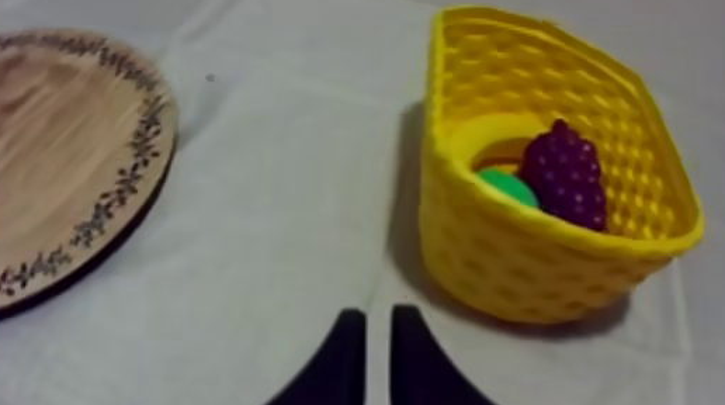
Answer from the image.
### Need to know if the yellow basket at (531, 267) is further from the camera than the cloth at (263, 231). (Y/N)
N

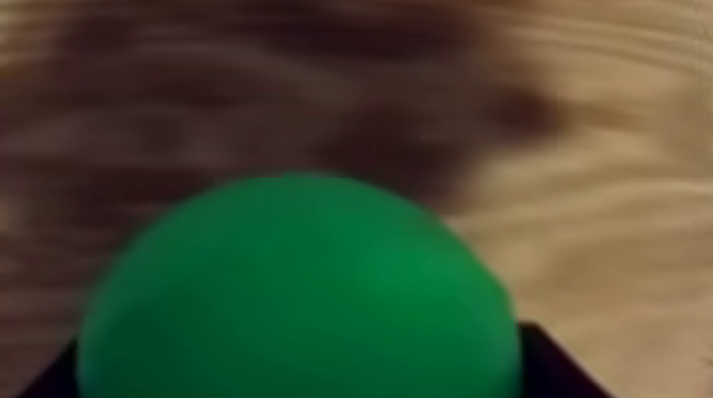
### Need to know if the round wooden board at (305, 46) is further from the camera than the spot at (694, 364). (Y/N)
N

